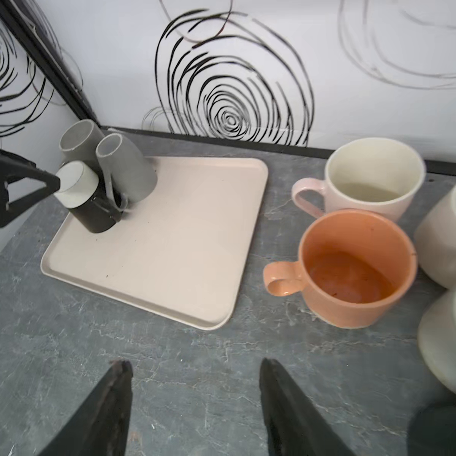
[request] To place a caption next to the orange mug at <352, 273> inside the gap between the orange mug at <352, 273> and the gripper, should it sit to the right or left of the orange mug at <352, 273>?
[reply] left
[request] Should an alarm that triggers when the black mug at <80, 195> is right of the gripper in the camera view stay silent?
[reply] yes
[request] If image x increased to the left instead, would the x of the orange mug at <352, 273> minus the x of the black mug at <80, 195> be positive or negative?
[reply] negative
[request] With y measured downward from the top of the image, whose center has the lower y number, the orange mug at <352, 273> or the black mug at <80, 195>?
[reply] the black mug
